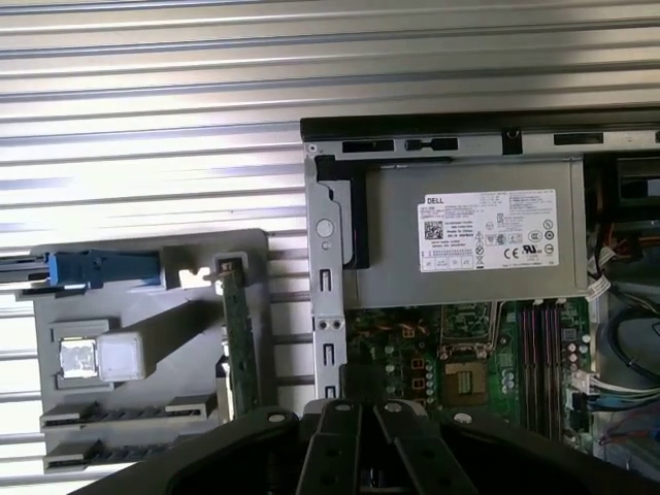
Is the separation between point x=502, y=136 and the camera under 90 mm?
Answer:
no
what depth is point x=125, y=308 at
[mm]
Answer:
371
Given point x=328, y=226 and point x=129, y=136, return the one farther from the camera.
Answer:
point x=129, y=136
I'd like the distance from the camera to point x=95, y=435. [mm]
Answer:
371
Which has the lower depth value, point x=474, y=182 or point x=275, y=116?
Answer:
point x=474, y=182
